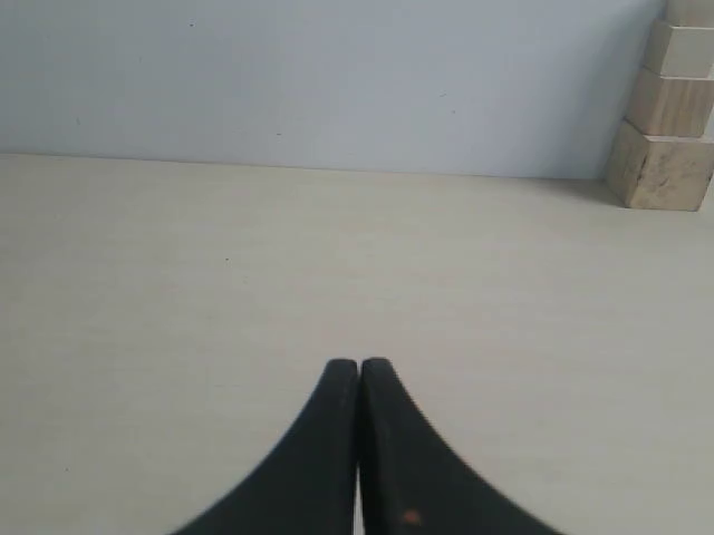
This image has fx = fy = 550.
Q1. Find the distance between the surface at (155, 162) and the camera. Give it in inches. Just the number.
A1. 26.7

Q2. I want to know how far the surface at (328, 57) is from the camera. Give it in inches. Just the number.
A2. 23.8

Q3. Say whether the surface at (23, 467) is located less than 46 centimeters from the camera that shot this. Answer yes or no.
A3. yes

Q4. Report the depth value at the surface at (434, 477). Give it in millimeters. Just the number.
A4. 73

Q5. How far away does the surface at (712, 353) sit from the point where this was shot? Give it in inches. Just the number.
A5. 16.3

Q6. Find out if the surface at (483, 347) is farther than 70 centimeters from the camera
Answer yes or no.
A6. no

